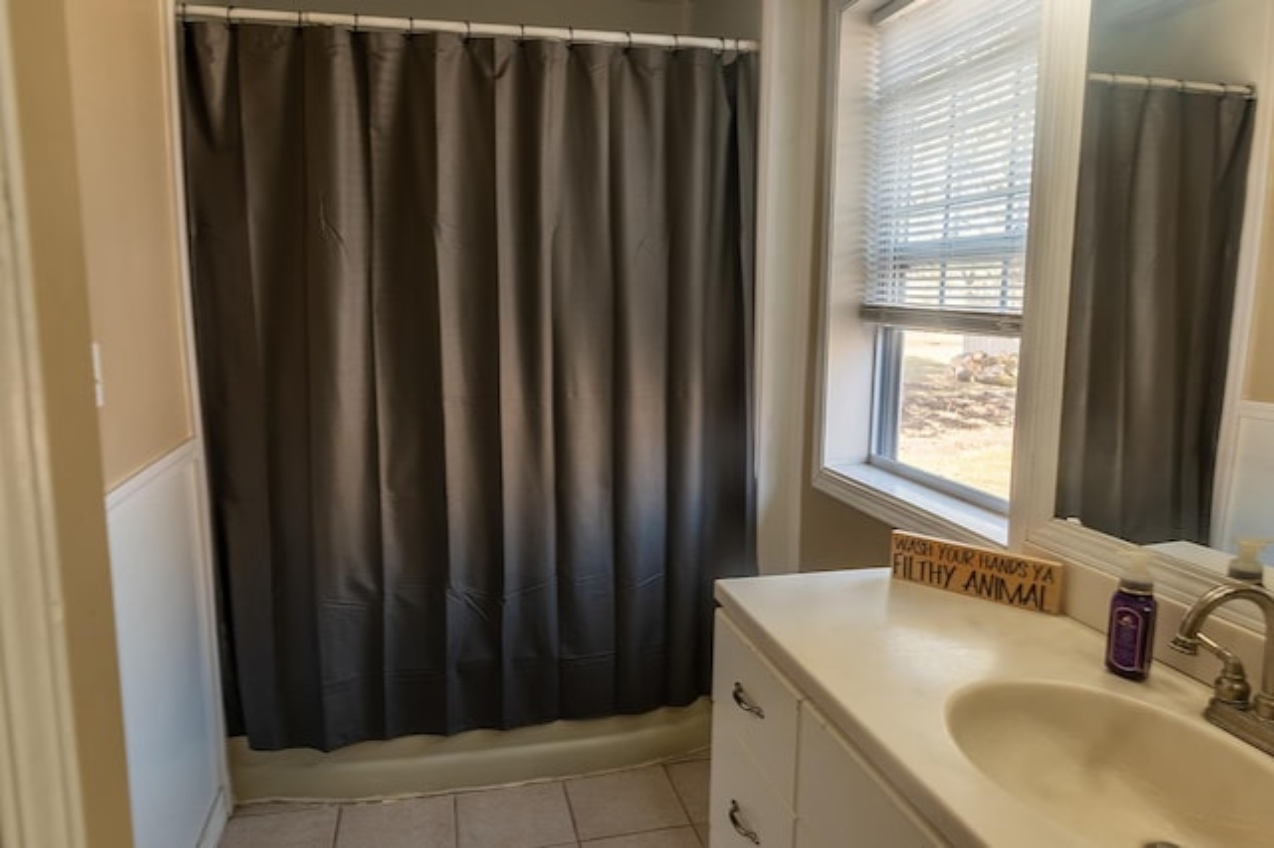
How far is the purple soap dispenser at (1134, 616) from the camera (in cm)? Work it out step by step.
Endpoints: (1139, 550), (1125, 678)
True size ≈ 17.6 cm
Size in the image = sqrt((1139 - 1125)^2 + (678 - 550)^2) = 129 px
Focal length ≈ 860 px
Depth = focal length * true size / size in the image = 860 * 17.6 / 129 = 117.3 cm
